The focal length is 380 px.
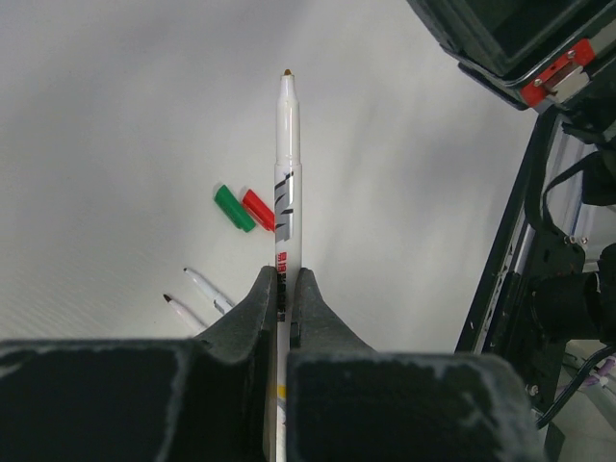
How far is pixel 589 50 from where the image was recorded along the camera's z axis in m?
0.10

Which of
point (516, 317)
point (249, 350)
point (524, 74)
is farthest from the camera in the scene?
point (516, 317)

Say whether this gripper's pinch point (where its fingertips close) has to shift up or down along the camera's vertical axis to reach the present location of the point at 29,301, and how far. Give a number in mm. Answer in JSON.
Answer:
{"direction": "down", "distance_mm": 25}

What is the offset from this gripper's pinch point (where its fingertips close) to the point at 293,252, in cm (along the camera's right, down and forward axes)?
(-0.6, -1.2, -1.8)

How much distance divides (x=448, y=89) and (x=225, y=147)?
0.28m

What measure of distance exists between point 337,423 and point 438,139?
42.4 centimetres

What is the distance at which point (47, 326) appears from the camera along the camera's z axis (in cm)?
24.1

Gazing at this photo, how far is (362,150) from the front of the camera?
0.37 m

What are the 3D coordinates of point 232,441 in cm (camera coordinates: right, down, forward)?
(-1.1, 3.1, 5.6)

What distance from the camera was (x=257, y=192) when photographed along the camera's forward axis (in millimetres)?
318

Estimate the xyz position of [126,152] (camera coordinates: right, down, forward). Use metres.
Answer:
(-0.139, -0.062, 0.288)

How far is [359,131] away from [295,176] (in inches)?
10.54

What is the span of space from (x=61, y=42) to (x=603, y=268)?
0.48 meters

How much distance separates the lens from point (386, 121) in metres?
0.39

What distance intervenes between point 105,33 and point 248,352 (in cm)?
33.9

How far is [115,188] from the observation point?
10.94 inches

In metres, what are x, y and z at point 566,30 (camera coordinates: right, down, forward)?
(0.069, -0.054, 0.100)

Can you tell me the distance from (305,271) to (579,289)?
0.32 metres

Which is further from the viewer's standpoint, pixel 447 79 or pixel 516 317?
pixel 447 79

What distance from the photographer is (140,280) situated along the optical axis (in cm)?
26.8

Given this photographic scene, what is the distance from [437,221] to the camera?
0.38 m

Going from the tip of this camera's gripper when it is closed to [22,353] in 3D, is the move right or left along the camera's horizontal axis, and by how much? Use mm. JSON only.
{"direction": "left", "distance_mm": 27}

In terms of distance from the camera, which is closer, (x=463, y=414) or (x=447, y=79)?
(x=463, y=414)

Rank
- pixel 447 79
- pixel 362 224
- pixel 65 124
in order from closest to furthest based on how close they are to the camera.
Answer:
pixel 65 124, pixel 362 224, pixel 447 79

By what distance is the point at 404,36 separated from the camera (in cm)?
43.6

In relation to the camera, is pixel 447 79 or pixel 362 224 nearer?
pixel 362 224

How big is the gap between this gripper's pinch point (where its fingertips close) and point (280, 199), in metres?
0.04
